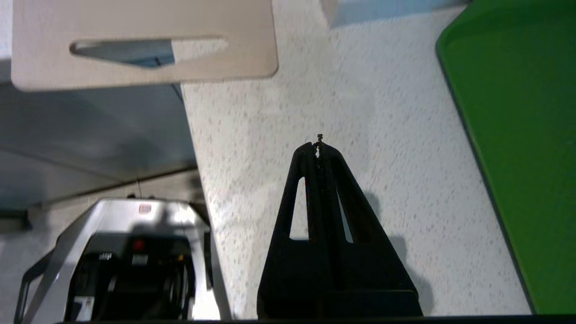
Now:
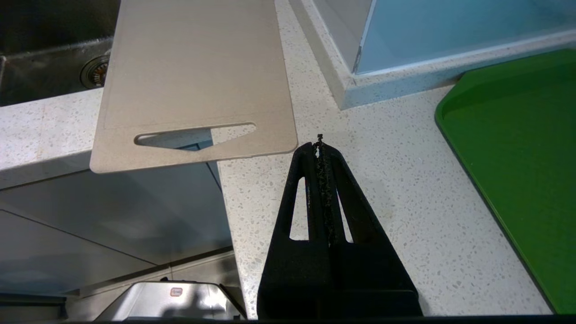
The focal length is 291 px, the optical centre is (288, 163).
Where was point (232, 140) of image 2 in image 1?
[198, 57]
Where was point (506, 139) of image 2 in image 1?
[505, 78]
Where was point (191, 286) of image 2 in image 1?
[160, 204]
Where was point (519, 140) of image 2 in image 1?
[518, 80]
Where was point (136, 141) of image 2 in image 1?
[72, 50]
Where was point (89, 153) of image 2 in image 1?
[8, 62]
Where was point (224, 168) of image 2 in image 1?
[190, 94]
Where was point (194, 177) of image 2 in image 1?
[155, 96]
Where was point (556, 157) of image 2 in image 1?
[549, 102]
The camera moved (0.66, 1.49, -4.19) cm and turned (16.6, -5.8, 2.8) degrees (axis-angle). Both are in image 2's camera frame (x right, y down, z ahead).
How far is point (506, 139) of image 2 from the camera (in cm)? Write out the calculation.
Same point in image 1: (505, 78)
Lens distortion: small
Corrected for the turn = (505, 78) rotated by (-16.6, 5.8, -2.8) degrees = (540, 150)
Shift in x = 540 - 506 = 34 px
Pixels from centre = 540 - 288 = 252 px
Depth = (focal length · move right - pixels from centre · move ahead) / shift = (291 · 0.66 - 252 · (-4.19)) / 34 = (192.06 - (-1055.88)) / 34 = 1247.94 / 34 = 36.7 cm
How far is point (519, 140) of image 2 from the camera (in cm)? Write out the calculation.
Same point in image 1: (518, 80)
Lens distortion: small
Corrected for the turn = (518, 80) rotated by (-16.6, 5.8, -2.8) degrees = (555, 151)
Shift in x = 555 - 519 = 36 px
Pixels from centre = 555 - 288 = 267 px
Depth = (focal length · move right - pixels from centre · move ahead) / shift = (291 · 0.66 - 267 · (-4.19)) / 36 = (192.06 - (-1118.73)) / 36 = 1310.79 / 36 = 36.4 cm
